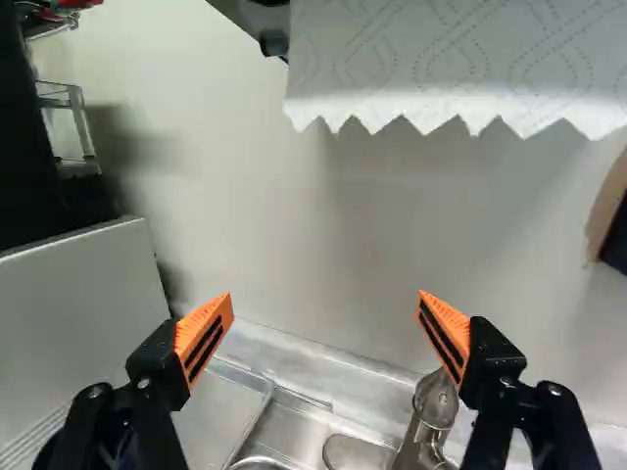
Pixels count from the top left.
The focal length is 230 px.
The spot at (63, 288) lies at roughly 12 inches from the camera.
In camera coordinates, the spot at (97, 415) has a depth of 4 inches.
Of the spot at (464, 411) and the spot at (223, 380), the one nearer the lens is the spot at (464, 411).
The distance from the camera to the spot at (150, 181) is 18 inches.
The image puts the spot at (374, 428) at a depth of 16 inches.
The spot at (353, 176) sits 12 inches from the camera.
